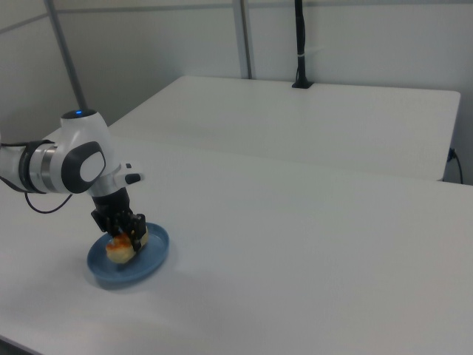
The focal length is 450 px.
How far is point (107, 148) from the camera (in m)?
0.920
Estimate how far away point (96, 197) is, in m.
0.977
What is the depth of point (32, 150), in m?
0.852
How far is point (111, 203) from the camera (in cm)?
97.5
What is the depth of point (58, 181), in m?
0.825
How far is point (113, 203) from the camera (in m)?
0.976
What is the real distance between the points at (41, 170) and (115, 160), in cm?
16.3
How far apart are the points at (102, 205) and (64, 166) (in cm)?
18.0
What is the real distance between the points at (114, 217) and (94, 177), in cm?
18.4
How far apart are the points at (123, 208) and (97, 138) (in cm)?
17.8
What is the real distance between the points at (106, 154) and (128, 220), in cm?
17.0
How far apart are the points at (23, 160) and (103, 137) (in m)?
0.156
